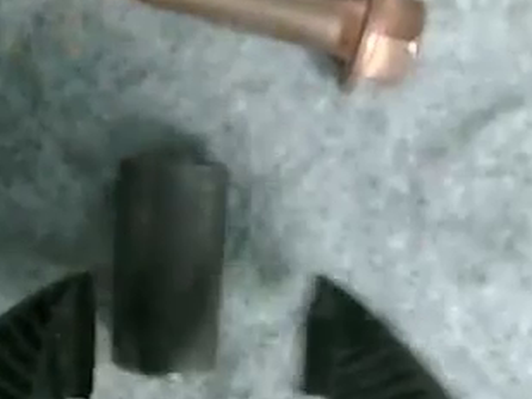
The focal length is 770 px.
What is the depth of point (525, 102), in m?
0.13
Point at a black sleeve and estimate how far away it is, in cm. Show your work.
Location: (169, 257)
Edges: (112, 258), (222, 262)
Size in pixels = sqrt((222 - 112)^2 + (262 - 258)^2) = 110 px
Actual size: about 1.8 cm
Distance = focal length * actual size / size in pixels = 770 * 1.8 / 110 = 12.6 cm
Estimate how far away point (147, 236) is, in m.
0.12
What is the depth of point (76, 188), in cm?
13.2
